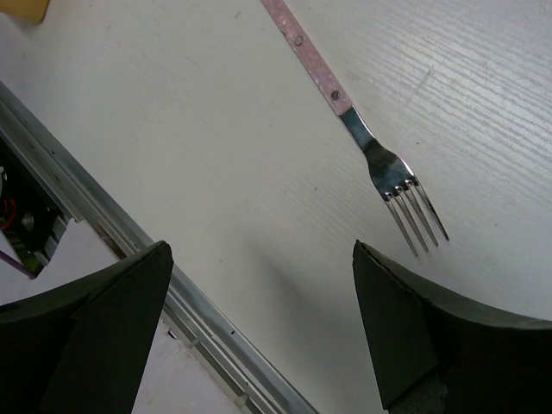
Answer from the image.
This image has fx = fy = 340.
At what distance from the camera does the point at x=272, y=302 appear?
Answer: Approximately 26.4 centimeters
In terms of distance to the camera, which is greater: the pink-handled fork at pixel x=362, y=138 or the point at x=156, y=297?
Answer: The pink-handled fork at pixel x=362, y=138
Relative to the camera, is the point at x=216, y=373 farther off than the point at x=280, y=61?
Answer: Yep
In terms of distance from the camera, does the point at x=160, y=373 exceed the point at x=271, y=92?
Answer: Yep
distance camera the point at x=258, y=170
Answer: Approximately 25.8 centimeters
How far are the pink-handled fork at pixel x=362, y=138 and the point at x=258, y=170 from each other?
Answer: Approximately 8.1 centimeters
